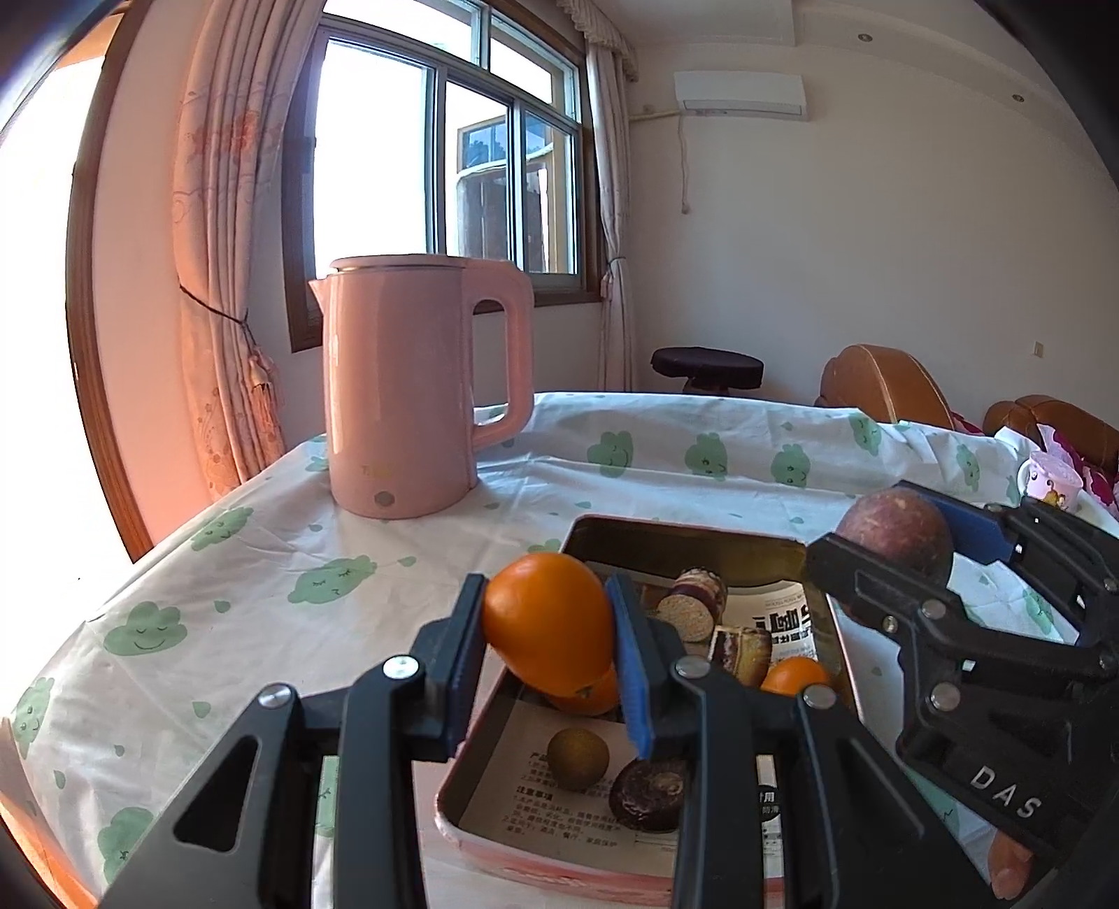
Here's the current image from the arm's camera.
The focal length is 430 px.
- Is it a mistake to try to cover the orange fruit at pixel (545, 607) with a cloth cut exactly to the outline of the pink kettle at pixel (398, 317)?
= no
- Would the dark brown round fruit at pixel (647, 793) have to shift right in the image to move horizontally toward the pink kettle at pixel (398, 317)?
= no
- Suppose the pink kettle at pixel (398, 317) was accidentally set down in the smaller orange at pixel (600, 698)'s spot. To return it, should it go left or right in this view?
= left
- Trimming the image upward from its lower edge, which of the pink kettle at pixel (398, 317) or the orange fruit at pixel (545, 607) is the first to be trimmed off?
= the orange fruit
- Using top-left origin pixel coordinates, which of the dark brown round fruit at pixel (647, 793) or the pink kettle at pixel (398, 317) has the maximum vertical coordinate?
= the dark brown round fruit
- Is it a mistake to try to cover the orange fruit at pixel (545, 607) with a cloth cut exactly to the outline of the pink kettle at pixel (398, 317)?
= no
